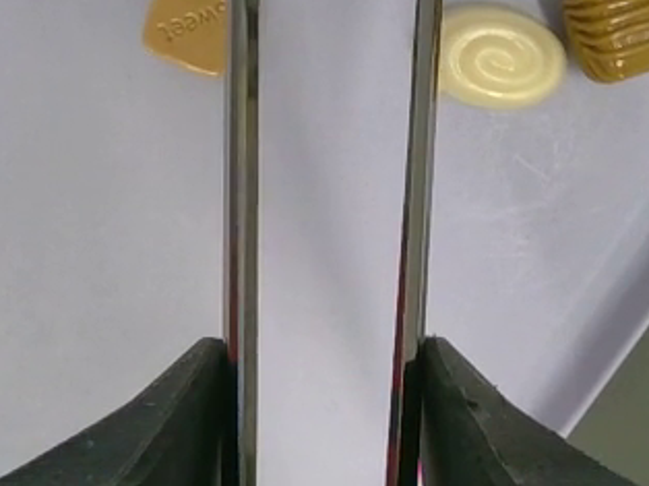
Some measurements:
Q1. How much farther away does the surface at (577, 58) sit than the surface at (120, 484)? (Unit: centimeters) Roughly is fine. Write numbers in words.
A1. twelve centimetres

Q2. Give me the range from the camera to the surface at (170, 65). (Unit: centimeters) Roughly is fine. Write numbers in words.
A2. twenty-two centimetres

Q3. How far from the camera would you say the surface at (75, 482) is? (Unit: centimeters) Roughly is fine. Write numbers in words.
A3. eight centimetres

